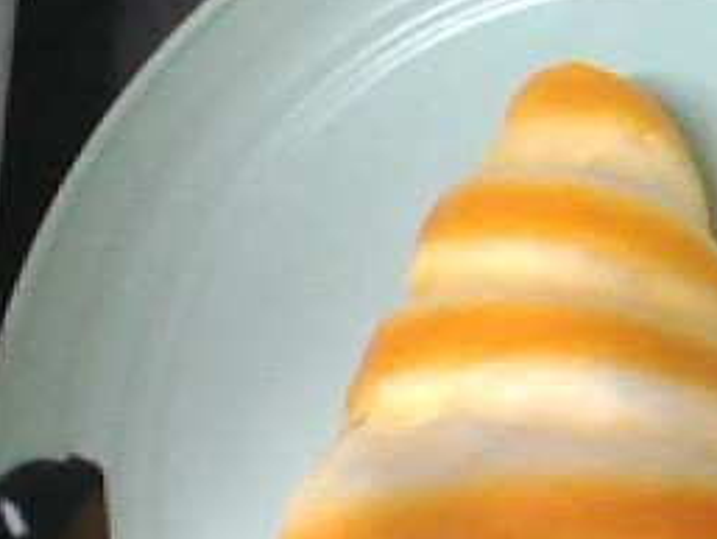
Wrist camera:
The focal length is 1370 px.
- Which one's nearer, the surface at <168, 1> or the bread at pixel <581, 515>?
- The bread at pixel <581, 515>.
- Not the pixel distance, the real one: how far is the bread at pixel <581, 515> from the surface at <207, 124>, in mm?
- 124 mm.
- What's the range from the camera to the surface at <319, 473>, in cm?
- 18.8 cm.
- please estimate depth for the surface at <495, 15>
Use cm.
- 24.8 cm.
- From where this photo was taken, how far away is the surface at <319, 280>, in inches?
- 9.9 in.
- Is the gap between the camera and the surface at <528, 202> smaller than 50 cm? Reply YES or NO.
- YES.
